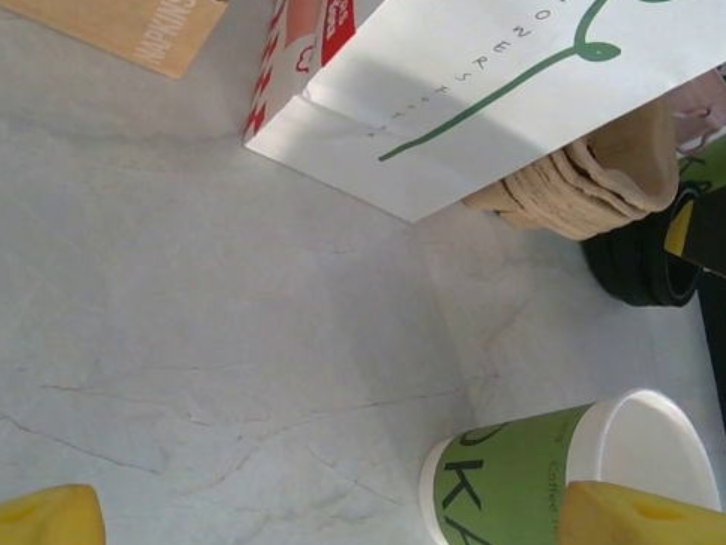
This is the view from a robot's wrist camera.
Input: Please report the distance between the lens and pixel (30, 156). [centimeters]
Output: 22.9
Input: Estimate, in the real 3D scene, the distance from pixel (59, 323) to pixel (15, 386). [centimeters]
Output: 2.8
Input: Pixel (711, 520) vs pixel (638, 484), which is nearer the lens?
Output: pixel (711, 520)
